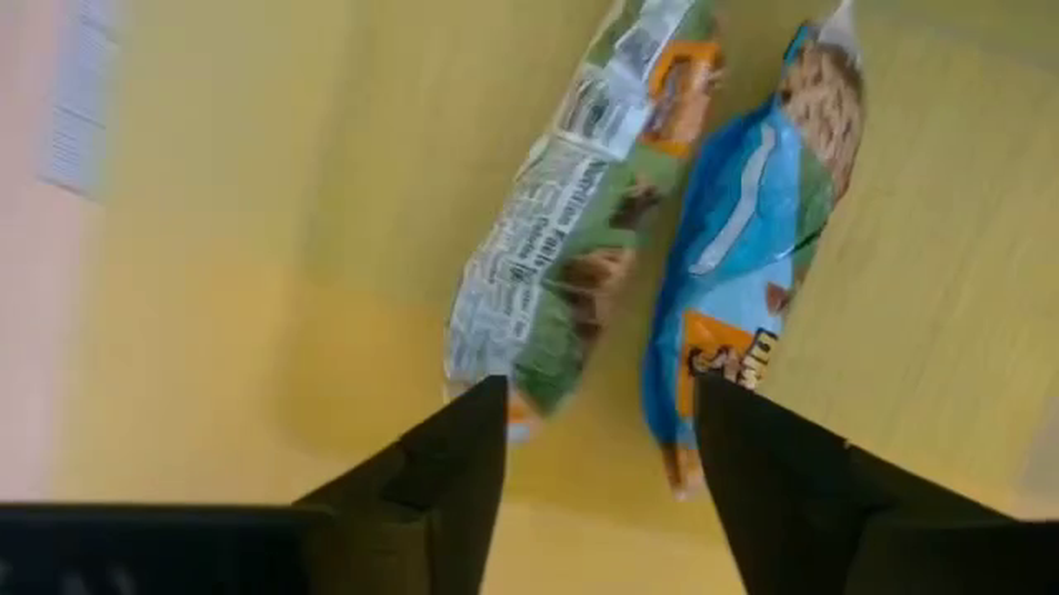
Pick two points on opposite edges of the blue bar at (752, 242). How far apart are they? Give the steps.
Physical size ~ 3.4 cm
Edge pixels: (681, 210), (808, 268)
Size in the image = sqrt((808 - 681)**2 + (268 - 210)**2) = 140 px
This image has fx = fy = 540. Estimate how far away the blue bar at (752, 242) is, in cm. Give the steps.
Depth = focal length * physical size / size in the image = 540 * 3.4 / 140 = 13.1 cm
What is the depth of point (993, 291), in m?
0.19
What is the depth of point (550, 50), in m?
0.16
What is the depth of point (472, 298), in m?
0.12
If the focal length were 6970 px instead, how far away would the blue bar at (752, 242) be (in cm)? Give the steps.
Depth = focal length * physical size / size in the image = 6970 * 3.4 / 140 = 169.3 cm
